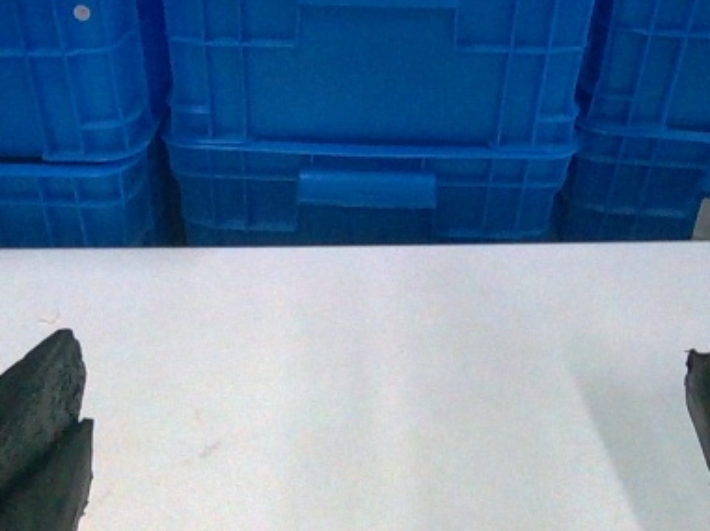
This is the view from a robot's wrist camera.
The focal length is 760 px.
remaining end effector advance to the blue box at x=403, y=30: 41cm
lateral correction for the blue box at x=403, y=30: right
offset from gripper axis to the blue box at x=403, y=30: 4cm to the right; 11cm down
